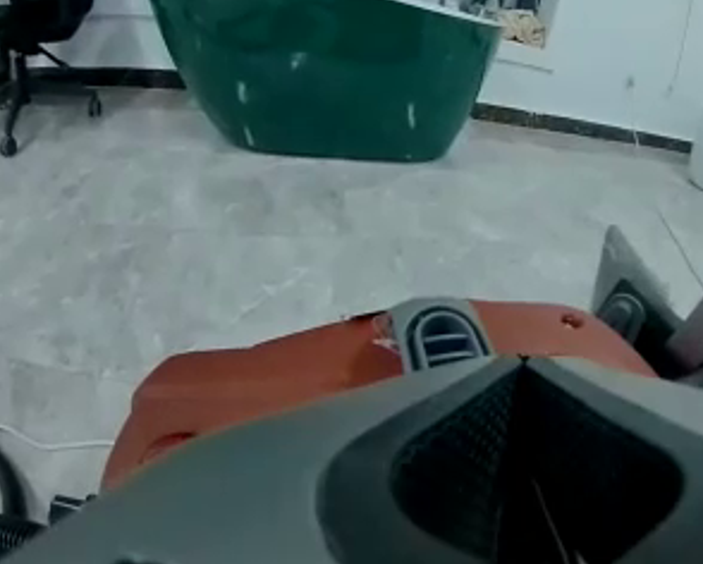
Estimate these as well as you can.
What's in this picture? A close view of an orange and grey machine body, with a glossy green tub-like object, part of a black wheeled chair and a white wall behind it on a grey marbled floor.
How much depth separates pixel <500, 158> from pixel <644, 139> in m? ~0.25 m
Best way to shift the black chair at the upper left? Roll it on its casters
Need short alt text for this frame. An orange and grey machine in the foreground faces a dark green tub-shaped object on a grey floor.
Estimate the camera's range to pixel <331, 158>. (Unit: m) ~1.21 m
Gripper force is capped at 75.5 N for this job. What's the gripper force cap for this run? The gripper force cap is 75.5 N.
